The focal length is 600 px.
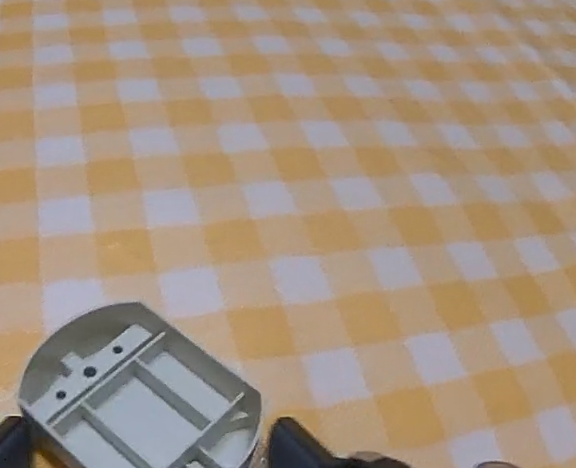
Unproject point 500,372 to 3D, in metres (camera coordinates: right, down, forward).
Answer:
(0.079, 0.048, 0.205)

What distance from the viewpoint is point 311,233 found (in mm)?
231

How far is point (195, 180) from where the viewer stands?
0.238m

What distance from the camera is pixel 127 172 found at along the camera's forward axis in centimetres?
23.3

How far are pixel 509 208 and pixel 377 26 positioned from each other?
16.1 centimetres

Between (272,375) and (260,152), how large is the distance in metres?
0.109

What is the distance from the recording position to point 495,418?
0.626 ft

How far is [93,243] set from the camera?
0.204 metres

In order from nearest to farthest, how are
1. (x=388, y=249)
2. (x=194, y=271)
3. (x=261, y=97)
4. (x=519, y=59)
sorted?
(x=194, y=271)
(x=388, y=249)
(x=261, y=97)
(x=519, y=59)

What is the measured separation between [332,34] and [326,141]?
109 millimetres

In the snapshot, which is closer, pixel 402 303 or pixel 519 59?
pixel 402 303

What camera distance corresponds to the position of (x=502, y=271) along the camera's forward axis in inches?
9.56

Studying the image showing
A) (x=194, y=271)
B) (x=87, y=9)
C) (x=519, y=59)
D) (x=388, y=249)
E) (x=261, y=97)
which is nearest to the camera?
(x=194, y=271)

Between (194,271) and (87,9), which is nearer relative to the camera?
(194,271)

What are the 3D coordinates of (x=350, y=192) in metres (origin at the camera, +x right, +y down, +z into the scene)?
(0.027, -0.018, 0.253)

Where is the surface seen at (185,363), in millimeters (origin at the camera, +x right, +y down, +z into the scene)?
(-26, 34, 152)

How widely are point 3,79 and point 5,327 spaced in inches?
5.83

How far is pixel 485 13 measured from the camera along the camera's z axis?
41.5cm

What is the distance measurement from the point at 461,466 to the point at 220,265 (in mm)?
107

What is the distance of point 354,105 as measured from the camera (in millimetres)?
300

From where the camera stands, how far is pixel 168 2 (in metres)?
0.342

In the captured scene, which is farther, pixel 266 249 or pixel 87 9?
pixel 87 9

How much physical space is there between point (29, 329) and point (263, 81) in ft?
0.587
